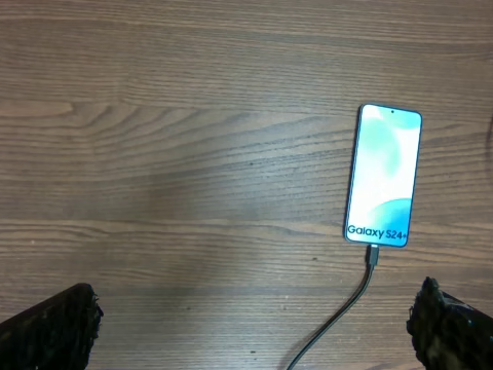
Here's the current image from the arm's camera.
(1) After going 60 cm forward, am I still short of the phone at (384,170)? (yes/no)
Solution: no
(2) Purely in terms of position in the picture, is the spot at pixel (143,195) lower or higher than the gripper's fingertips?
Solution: higher
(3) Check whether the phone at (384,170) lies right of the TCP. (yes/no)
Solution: yes
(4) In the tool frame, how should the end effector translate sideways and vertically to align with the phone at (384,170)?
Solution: right by 14.2 cm, then down by 8.0 cm
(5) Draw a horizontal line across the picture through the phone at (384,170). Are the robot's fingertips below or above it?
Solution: below
